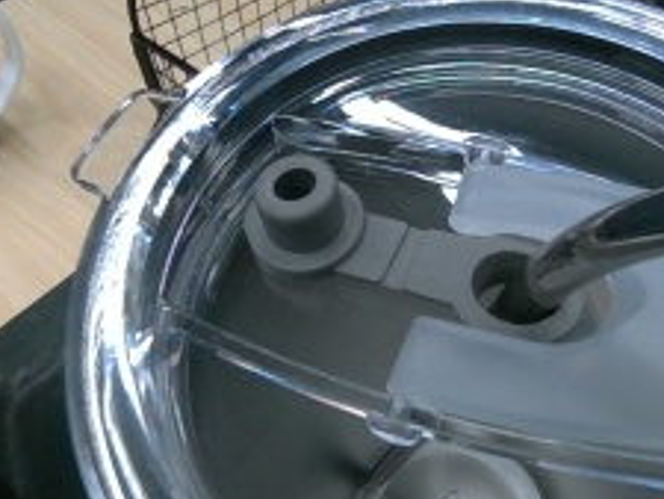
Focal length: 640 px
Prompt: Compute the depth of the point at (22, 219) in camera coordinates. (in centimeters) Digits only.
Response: 38.4

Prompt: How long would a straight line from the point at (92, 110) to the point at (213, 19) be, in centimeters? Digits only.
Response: 11.7

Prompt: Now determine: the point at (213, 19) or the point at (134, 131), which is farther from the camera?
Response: point at (213, 19)

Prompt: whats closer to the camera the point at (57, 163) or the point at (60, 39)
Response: point at (57, 163)

